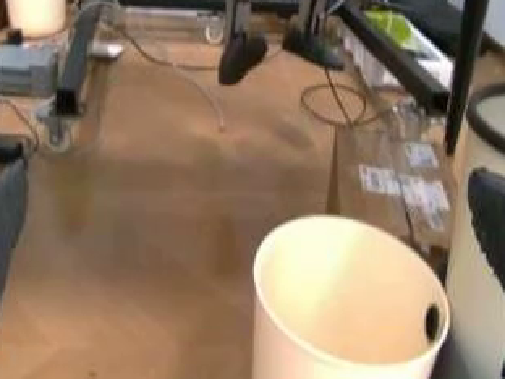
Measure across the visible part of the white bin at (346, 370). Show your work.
Real span: about 19.2 cm
Opposite edges: (254, 368), (429, 372)
Span in the image = sqrt((429 - 254)^2 + (372 - 368)^2) = 175 px
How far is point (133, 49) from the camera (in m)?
1.929
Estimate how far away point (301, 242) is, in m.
0.709
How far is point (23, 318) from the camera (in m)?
0.931
